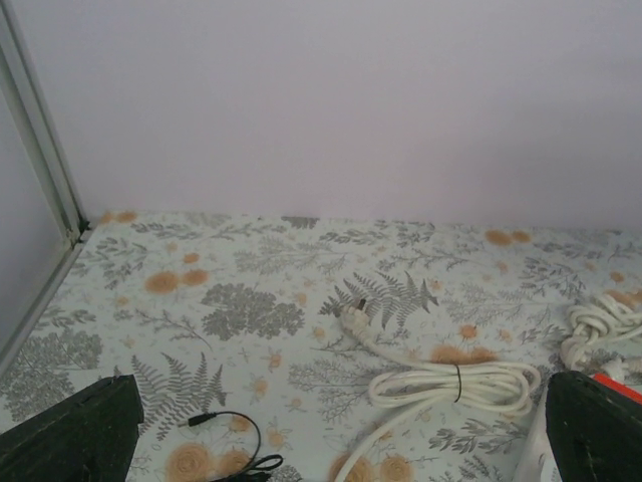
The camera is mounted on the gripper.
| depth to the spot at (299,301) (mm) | 545 |
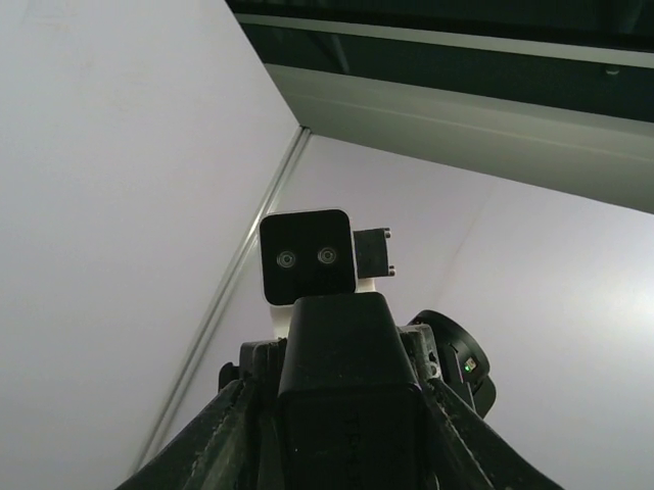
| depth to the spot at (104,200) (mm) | 653 |
